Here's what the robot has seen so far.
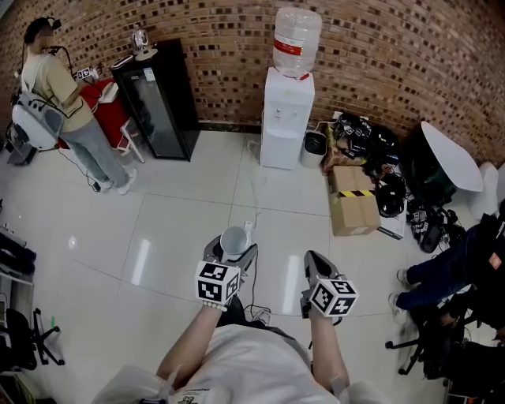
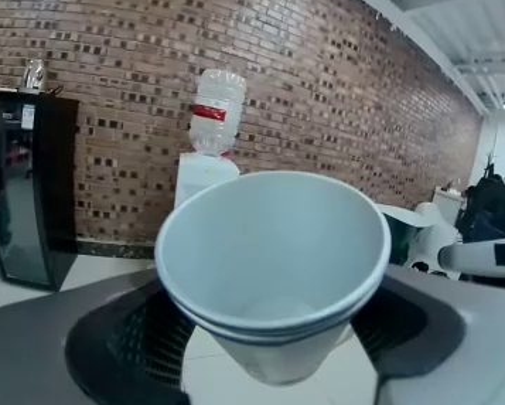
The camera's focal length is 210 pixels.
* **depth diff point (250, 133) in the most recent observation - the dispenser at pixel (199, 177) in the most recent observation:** 0.41 meters
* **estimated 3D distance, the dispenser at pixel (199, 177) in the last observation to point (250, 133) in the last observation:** 0.60 meters
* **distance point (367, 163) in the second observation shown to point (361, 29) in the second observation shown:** 1.29 meters
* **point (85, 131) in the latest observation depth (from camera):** 1.10 meters
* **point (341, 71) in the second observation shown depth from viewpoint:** 1.45 meters
